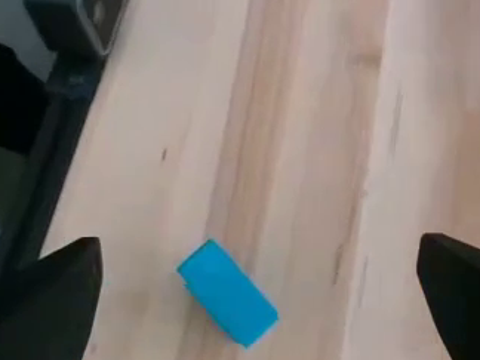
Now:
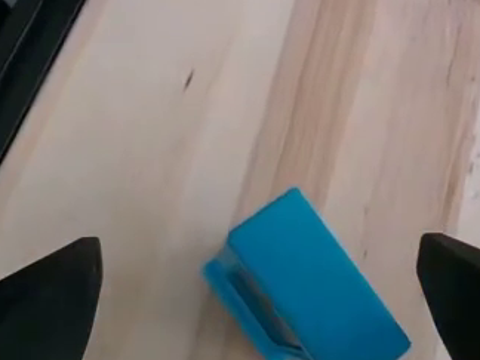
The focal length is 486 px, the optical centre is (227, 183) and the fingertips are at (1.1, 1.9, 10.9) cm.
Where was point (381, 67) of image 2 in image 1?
[297, 127]
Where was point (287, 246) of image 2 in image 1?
[213, 273]
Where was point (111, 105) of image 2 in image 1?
[115, 178]
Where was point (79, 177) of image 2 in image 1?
[99, 229]
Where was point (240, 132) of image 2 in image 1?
[201, 188]
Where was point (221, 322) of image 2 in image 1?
[201, 319]
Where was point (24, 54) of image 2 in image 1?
[56, 145]
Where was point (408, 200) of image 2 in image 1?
[322, 220]
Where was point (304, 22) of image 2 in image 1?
[240, 103]
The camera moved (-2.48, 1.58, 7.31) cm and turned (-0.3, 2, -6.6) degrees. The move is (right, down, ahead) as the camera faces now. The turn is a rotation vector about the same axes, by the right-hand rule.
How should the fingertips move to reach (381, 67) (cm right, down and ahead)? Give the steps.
Same point in image 1: (297, 127)
Lens distortion: small
Without the rotation = (297, 127) rotated by (0.3, -2, 6.6) degrees = (286, 132)
Disparity in x = 286 − 381 = -95 px
Pixels from centre = 286 − 227 = 59 px
Depth = (focal length × move right − pixels from centre × move ahead) ÷ disparity = (486 × (-2.48) − 59 × 7.31) ÷ (-95) = (-1205.28 − 431.29) ÷ (-95) = -1636.57 ÷ (-95) = 17.2 cm
Right of the camera = (x − centre x) × depth ÷ focal length = (381 − 227) × 17.2 ÷ 486 = 5.5 cm
Down from the camera = (y − centre y) × depth ÷ focal length = (67 − 183) × 17.2 ÷ 486 = -4.1 cm
From the fingertips = (right, down, depth) − fingertips = (5.5, -4.1, 17.2) − (1.1, 1.9, 10.9) = (4.4, -6.0, 6.3) cm
Between the fingers? no
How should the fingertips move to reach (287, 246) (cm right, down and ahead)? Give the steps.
Same point in image 1: (213, 273)
Lens distortion: small
Without the rotation = (213, 273) rotated by (0.3, -2, 6.6) degrees = (186, 267)
Disparity in x = 186 − 287 = -101 px
Pixels from centre = 186 − 227 = -41 px
Depth = (focal length × move right − pixels from centre × move ahead) ÷ disparity = (486 × (-2.48) − (-41) × 7.31) ÷ (-101) = (-1205.28 − (-299.71)) ÷ (-101) = -905.57 ÷ (-101) = 9.0 cm
Right of the camera = (x − centre x) × depth ÷ focal length = (287 − 227) × 9.0 ÷ 486 = 1.1 cm
Down from the camera = (y − centre y) × depth ÷ focal length = (246 − 183) × 9.0 ÷ 486 = 1.2 cm
From the fingertips = (right, down, depth) − fingertips = (1.1, 1.2, 9.0) − (1.1, 1.9, 10.9) = (0.0, -0.7, -1.9) cm
Between the fingers? maybe
